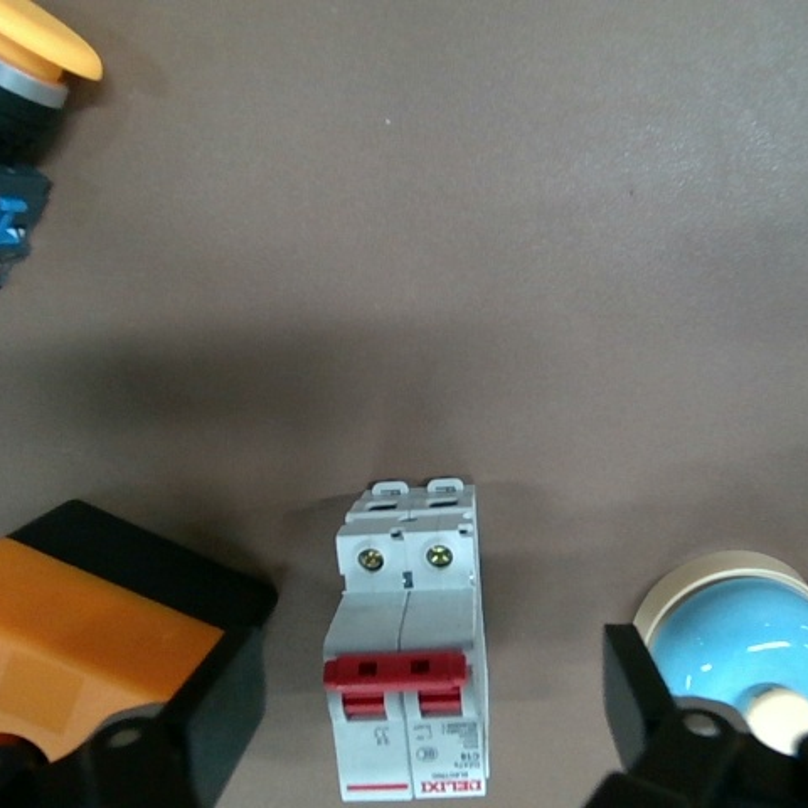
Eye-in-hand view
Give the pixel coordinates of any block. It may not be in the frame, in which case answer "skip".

column 409, row 749

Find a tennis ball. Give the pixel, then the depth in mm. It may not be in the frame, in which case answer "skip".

skip

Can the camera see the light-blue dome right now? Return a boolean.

True

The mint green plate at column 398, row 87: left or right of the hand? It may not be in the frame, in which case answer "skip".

skip

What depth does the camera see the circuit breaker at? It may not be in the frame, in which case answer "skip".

144 mm.

